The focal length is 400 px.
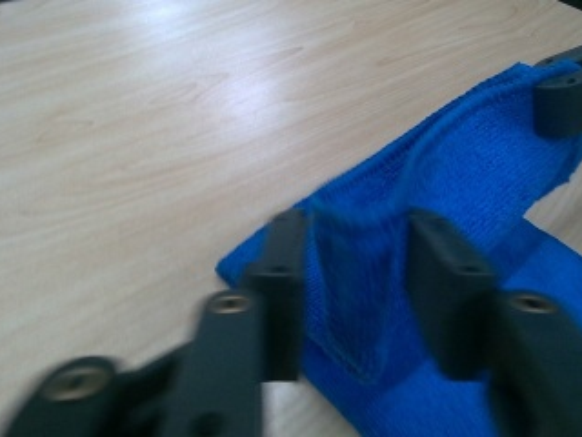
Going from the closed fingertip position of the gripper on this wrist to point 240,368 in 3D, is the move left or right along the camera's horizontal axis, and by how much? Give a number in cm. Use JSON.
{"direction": "left", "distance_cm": 2.4}

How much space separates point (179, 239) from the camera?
7.93 inches

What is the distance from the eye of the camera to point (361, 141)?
0.834 ft

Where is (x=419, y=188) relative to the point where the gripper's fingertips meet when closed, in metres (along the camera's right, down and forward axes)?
(0.024, -0.017, 0.011)

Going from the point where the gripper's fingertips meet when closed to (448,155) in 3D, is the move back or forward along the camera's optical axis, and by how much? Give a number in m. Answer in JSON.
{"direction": "forward", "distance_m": 0.027}

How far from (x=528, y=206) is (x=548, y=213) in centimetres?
9.6

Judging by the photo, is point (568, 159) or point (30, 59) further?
point (30, 59)

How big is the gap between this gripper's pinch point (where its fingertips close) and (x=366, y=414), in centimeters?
7.8

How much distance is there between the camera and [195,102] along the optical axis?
27.1 cm

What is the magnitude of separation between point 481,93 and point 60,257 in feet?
0.65

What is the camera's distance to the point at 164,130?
0.25 meters

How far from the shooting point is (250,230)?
0.678 feet

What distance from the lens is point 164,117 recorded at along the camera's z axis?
0.26 meters

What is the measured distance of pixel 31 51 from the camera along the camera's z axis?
299 millimetres

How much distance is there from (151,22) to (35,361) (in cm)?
28.1

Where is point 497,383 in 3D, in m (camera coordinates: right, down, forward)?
(0.036, 0.029, 0.066)

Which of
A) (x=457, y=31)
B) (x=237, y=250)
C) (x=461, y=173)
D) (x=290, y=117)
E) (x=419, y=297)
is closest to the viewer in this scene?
(x=419, y=297)

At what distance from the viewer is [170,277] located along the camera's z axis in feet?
0.62

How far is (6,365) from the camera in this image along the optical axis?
162 millimetres

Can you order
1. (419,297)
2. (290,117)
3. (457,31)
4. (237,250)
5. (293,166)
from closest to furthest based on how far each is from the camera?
(419,297)
(237,250)
(293,166)
(290,117)
(457,31)

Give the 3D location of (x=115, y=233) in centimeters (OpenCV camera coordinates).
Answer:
(-8.7, 0.8, 20.2)

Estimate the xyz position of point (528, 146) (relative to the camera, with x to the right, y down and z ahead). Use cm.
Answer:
(9.2, -2.8, 14.7)

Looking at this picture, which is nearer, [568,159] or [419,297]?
[419,297]

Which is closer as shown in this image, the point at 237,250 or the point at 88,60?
the point at 237,250

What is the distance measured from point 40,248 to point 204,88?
0.489 ft
